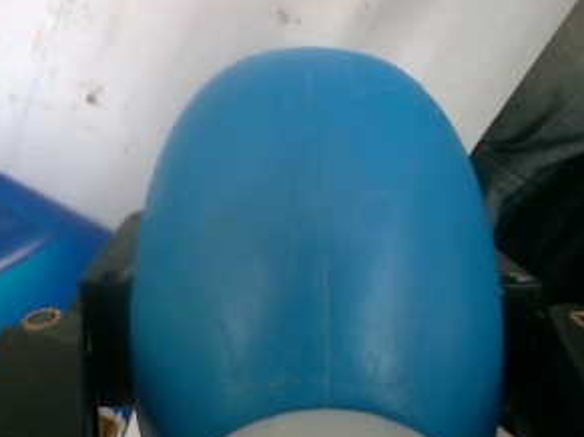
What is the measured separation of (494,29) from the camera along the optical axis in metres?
0.303

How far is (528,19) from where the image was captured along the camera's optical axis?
0.303 m

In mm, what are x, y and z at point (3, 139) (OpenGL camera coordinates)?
(-214, 59, -301)

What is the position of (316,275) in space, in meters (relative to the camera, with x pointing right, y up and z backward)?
(0.003, -0.008, -0.064)

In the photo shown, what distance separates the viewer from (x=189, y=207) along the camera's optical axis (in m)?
0.070

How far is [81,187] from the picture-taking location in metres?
0.316

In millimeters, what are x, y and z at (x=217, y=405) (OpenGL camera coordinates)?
(-10, -26, -60)

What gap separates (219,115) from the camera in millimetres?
78

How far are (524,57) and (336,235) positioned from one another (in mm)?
307

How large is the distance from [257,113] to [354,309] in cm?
3.7

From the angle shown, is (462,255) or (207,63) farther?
(207,63)

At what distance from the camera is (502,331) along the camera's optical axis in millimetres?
75

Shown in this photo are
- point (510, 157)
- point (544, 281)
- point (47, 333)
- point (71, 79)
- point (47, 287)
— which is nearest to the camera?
point (47, 333)

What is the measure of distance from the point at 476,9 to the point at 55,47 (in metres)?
0.284

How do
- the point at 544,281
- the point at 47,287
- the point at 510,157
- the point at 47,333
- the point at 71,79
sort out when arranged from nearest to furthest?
the point at 47,333
the point at 47,287
the point at 71,79
the point at 544,281
the point at 510,157

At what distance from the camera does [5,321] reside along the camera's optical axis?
0.193 metres

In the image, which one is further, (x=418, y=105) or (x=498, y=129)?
(x=498, y=129)

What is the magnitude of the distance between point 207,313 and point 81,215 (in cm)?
30.0

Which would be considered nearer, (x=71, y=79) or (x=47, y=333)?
(x=47, y=333)

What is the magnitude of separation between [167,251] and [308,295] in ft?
0.078

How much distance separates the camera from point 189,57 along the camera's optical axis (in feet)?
0.965

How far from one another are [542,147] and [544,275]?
0.120 m

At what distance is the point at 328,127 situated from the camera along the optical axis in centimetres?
7.4
